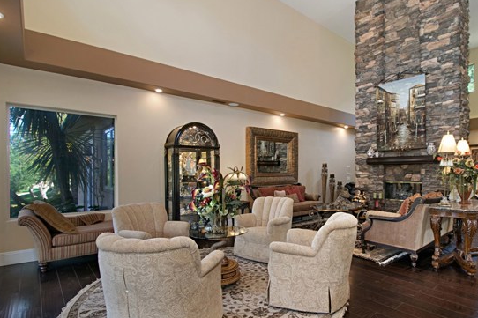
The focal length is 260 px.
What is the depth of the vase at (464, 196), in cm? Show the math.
Opposite edges: (465, 184), (465, 205)
True size ≈ 32.8 cm
Size in pixels = 205 - 184 = 21 px
Depth = focal length * true size / size in pixels = 260 * 32.8 / 21 = 406.1 cm
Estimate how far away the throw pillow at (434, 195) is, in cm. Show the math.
Opposite edges: (423, 196), (442, 194)
True size ≈ 30.8 cm
Size in pixels = sqrt((442 - 423)^2 + (196 - 194)^2) = 19 px
Depth = focal length * true size / size in pixels = 260 * 30.8 / 19 = 421.5 cm
